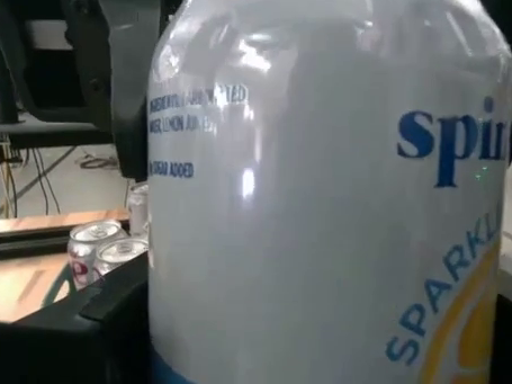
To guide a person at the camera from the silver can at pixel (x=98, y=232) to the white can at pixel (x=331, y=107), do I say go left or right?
Right.
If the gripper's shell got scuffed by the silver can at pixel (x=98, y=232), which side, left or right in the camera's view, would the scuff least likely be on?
Right.
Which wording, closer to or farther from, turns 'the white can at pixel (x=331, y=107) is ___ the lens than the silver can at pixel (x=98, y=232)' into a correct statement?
Closer to.
